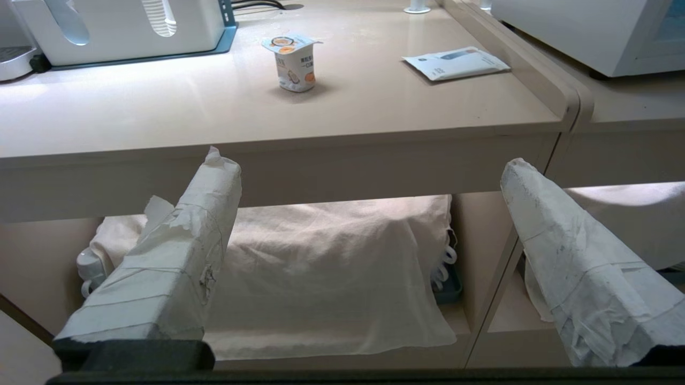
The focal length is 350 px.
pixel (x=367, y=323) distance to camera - 0.71 m
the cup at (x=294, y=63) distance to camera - 0.44 m
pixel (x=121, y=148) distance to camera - 0.38 m
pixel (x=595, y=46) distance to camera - 0.43 m
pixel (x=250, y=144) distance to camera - 0.38 m
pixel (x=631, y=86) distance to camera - 0.43 m
